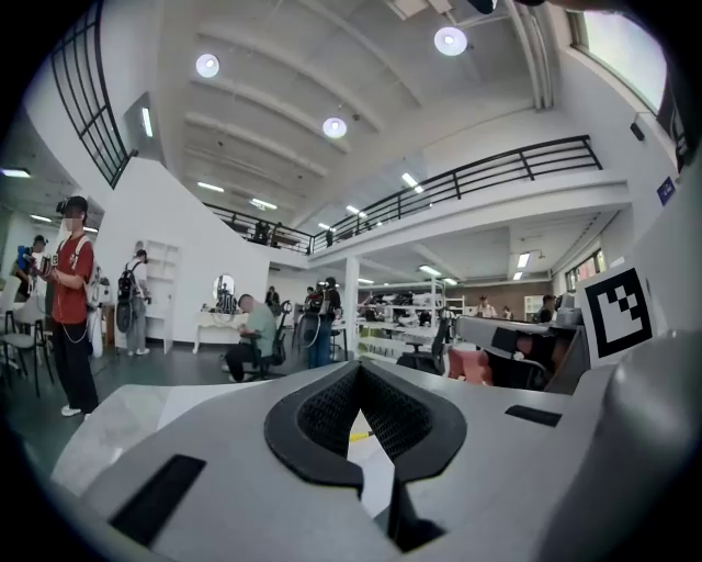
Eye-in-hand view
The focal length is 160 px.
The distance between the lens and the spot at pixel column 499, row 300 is 5.44 metres.
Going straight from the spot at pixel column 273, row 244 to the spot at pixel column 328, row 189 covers 2.70 metres.
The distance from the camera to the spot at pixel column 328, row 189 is 5.38 metres.
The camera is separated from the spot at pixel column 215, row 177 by 4.67 metres.
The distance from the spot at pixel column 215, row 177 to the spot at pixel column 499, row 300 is 12.23 metres.
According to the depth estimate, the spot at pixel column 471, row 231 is 2.39 metres from the camera.
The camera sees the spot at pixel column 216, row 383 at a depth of 1.45 metres.
